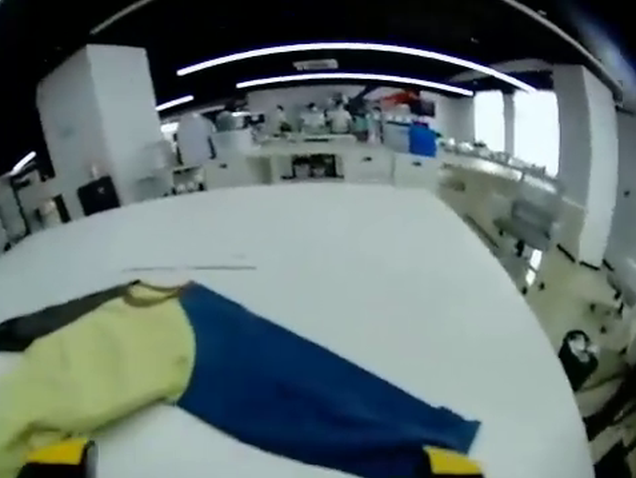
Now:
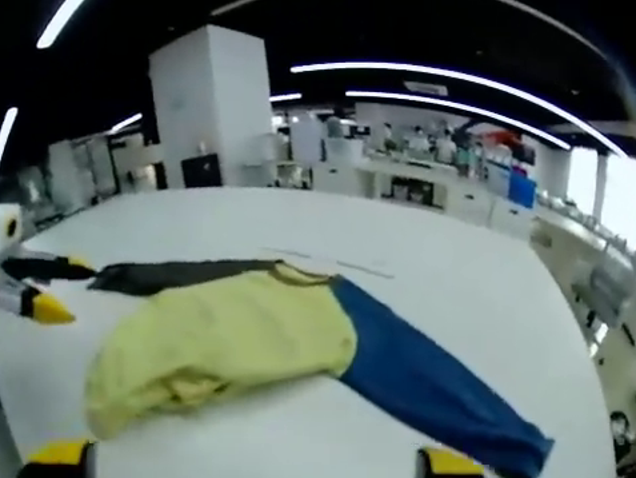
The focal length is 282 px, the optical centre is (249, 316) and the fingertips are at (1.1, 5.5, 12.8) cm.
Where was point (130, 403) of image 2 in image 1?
[5, 462]
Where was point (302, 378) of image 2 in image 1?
[140, 410]
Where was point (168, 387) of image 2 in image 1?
[27, 443]
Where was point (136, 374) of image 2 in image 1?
[5, 434]
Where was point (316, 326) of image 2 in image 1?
[156, 348]
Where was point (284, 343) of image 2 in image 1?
[125, 375]
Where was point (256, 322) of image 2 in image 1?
[102, 358]
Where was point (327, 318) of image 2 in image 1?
[169, 336]
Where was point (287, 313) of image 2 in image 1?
[133, 340]
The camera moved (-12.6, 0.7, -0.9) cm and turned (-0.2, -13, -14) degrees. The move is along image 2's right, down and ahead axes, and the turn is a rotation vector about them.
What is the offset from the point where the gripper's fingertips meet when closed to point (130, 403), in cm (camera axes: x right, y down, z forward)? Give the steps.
Same point in image 1: (5, 462)
Lens distortion: too large to triangulate
Estimated depth ~ 25.3 cm
Right of the camera ~ -11.9 cm
Down from the camera ~ 8.7 cm
From the fingertips = (right, down, depth) - fingertips = (-11.9, 8.7, 25.3) - (1.1, 5.5, 12.8) = (-13.0, 3.2, 12.5) cm
Would closing now pinch that exact spot? no
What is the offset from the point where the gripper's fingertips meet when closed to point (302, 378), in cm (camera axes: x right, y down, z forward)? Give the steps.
Same point in image 1: (140, 410)
Lens distortion: too large to triangulate
Estimated depth ~ 28.2 cm
Right of the camera ~ 5.4 cm
Down from the camera ~ 6.4 cm
From the fingertips = (right, down, depth) - fingertips = (5.4, 6.4, 28.2) - (1.1, 5.5, 12.8) = (4.3, 0.9, 15.4) cm
Would closing now pinch that exact spot? no
